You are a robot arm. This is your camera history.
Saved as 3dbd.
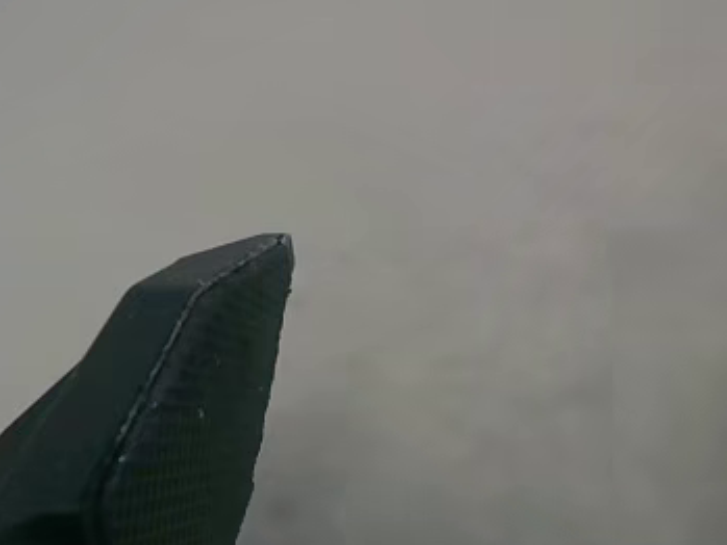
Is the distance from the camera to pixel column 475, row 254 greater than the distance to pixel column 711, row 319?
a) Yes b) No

a

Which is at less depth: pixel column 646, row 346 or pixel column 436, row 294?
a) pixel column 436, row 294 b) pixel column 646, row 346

b

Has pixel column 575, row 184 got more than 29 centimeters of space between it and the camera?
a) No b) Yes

a

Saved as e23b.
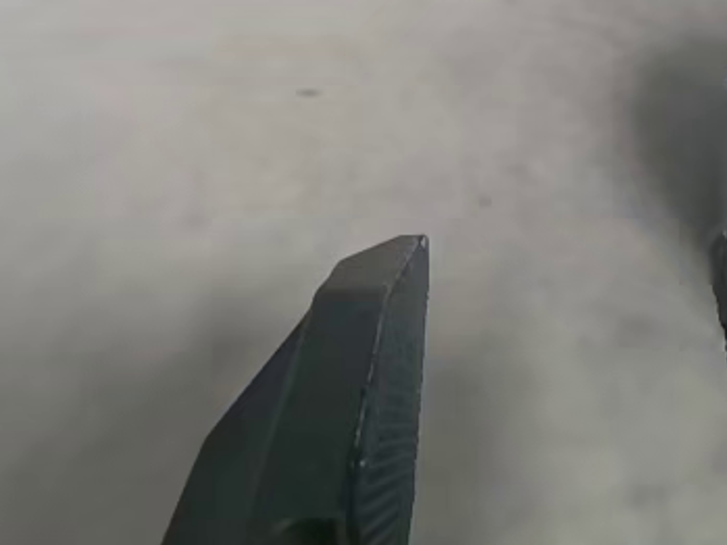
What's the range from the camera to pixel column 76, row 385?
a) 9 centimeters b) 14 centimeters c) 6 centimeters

b

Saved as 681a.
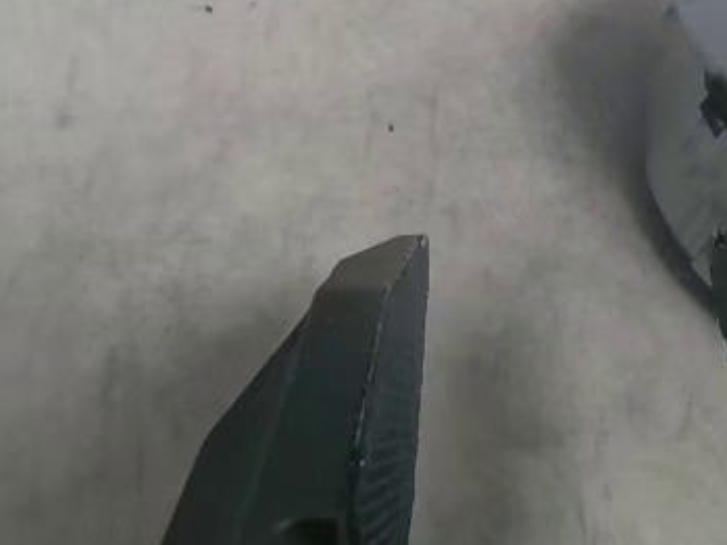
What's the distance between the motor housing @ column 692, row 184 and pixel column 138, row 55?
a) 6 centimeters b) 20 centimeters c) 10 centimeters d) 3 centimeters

c

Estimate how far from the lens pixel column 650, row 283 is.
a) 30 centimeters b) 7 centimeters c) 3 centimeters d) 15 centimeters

d

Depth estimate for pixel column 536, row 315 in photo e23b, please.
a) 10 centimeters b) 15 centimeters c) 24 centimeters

b

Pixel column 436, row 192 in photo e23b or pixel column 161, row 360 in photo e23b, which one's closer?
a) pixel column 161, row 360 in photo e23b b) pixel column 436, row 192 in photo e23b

a

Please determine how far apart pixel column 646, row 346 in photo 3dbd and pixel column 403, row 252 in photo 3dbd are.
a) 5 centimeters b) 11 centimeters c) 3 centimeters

a

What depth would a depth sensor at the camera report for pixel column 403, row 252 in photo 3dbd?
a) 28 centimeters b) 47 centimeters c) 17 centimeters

c

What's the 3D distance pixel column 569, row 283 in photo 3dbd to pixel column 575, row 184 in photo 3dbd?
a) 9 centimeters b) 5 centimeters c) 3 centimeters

c

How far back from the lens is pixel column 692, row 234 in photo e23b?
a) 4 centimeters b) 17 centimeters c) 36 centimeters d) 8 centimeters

b

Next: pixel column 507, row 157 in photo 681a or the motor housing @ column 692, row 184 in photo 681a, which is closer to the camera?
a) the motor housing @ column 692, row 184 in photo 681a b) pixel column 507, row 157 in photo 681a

a

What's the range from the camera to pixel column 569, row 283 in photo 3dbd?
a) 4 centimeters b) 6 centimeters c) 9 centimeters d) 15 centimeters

d

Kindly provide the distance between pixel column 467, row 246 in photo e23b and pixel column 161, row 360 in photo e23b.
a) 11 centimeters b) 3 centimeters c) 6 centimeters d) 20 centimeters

c

